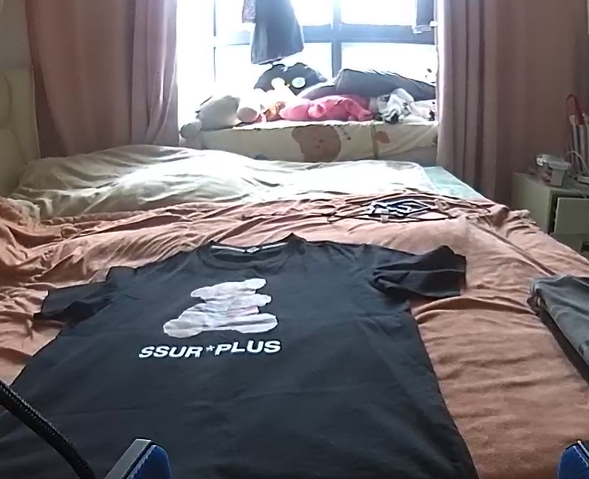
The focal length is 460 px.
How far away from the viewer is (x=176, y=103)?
1.923 m

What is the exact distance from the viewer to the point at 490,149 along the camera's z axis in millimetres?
2093

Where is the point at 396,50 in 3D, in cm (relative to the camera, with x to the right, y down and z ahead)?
(52.9, -107.3, 245.8)

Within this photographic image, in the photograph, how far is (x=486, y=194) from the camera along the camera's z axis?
2.148 metres

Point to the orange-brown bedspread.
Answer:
(491, 361)

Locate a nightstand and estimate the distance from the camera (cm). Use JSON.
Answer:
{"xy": [581, 210], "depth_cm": 179.2}

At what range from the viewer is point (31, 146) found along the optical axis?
1.789 metres

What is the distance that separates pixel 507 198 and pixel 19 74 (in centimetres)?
232.7

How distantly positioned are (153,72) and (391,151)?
3.612ft

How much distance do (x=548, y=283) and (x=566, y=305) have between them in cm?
6.6

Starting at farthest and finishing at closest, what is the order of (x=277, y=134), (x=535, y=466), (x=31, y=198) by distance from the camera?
(x=277, y=134)
(x=31, y=198)
(x=535, y=466)

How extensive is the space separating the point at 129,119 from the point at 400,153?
1.205 meters

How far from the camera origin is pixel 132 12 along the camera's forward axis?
1797 millimetres

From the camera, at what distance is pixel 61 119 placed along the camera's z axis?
184.1 centimetres

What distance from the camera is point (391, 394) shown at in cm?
48.3

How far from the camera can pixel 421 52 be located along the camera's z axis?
2.420m

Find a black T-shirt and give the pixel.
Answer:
(251, 376)

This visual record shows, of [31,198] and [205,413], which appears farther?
[31,198]

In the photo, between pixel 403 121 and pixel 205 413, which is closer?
pixel 205 413

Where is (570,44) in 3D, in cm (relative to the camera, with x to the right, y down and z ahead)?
(139.2, -109.7, 204.7)
